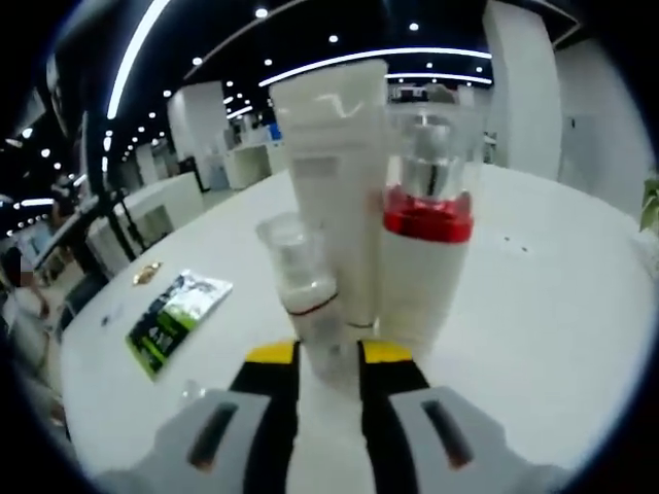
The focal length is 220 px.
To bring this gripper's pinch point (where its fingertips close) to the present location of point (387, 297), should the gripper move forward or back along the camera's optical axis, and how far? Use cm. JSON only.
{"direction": "back", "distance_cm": 2.3}

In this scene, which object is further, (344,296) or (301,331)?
(344,296)

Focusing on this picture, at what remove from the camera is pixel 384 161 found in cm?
8.2

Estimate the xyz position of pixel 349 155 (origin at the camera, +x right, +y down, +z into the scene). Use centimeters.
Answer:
(0.8, -3.8, 8.7)

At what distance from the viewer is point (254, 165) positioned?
347.9 centimetres

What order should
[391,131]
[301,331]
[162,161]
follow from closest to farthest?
[391,131] → [301,331] → [162,161]

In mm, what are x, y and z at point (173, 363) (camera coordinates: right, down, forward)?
(-165, 125, 157)

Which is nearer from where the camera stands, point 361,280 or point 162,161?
point 361,280

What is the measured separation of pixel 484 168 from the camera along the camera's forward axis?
589 millimetres

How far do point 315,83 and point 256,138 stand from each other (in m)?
3.531

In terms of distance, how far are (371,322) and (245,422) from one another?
0.112m

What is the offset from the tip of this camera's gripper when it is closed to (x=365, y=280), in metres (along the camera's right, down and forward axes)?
(0.009, -0.036, -0.008)

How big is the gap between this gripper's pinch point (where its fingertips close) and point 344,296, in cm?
2.4

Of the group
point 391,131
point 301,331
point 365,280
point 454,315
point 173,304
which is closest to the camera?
point 391,131

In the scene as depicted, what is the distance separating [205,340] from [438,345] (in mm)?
228

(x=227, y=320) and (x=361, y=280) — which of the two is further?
(x=227, y=320)

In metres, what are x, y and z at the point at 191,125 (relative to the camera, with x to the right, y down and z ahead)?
(-2.853, -2.482, 3.249)

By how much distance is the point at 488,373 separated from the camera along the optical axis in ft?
0.382

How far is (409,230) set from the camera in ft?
0.250

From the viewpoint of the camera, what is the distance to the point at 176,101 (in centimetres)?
293.1

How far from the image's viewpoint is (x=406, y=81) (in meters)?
4.362

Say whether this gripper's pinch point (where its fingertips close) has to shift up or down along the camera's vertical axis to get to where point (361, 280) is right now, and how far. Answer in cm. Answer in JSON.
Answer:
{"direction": "up", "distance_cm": 3.6}

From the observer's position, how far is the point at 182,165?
358.2cm

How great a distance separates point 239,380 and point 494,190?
597 mm

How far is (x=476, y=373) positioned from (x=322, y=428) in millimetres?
126

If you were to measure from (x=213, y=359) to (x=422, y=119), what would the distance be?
238 mm

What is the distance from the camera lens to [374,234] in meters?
0.102
